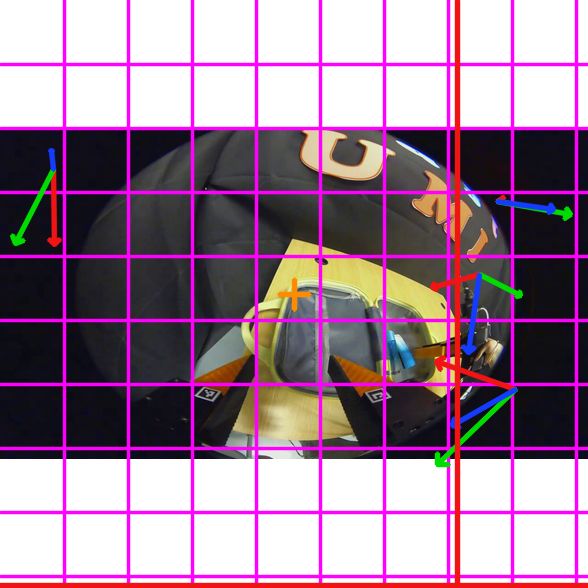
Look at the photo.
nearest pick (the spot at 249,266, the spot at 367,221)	The spot at 367,221
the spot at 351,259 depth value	63.9 centimetres
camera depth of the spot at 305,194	43.0 centimetres
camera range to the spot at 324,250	63.8 centimetres
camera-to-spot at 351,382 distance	8.9 centimetres
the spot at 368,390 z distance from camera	7.4 centimetres
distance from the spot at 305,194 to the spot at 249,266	50.4 centimetres
